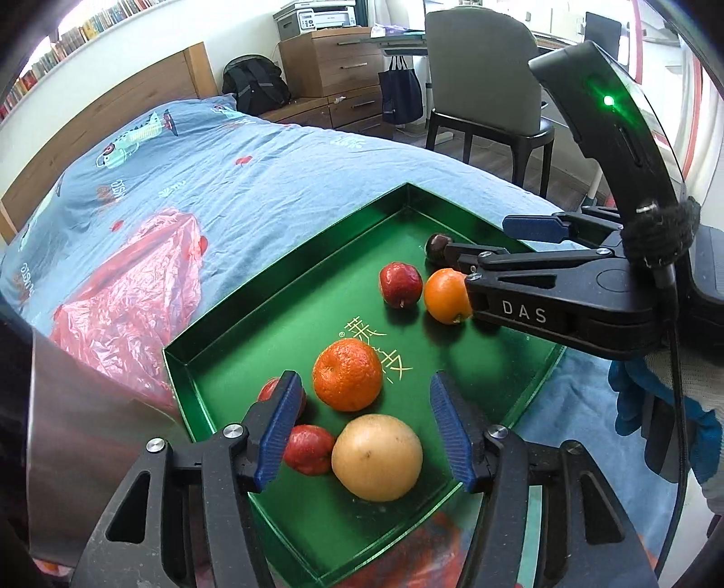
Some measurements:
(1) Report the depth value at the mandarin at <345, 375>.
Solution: 16 centimetres
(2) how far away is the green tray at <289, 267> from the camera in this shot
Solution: 24 centimetres
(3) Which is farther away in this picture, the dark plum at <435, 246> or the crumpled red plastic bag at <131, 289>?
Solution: The crumpled red plastic bag
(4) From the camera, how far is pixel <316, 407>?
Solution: 18 centimetres
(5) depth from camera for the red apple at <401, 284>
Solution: 20 centimetres
